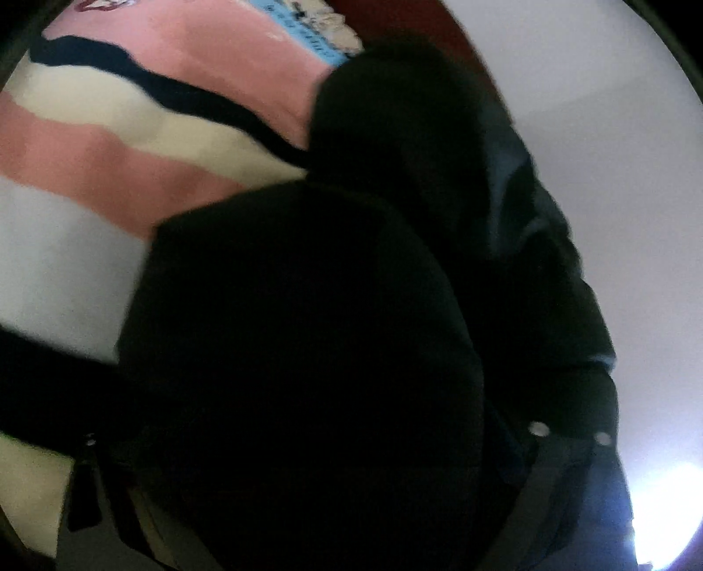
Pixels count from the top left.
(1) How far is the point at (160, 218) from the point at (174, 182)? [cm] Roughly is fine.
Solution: 2
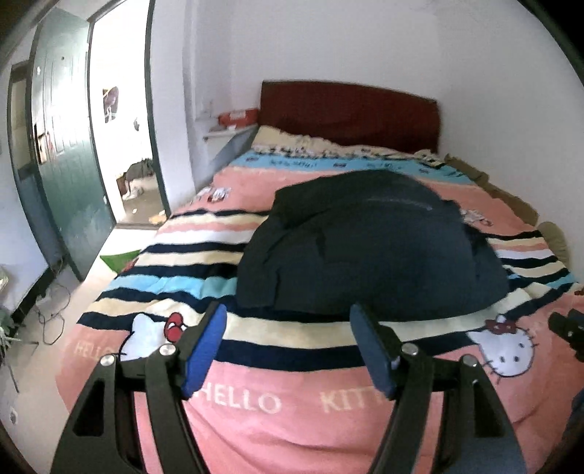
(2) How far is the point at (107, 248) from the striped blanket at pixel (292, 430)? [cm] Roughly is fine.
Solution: 185
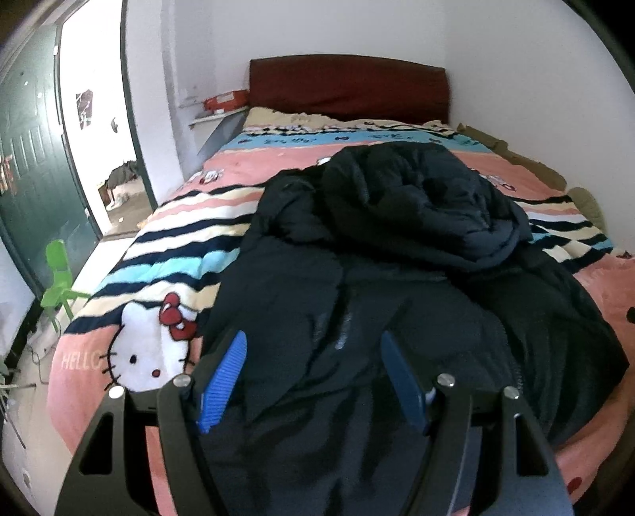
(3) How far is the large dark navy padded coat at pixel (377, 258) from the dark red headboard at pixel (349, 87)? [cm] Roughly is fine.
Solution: 158
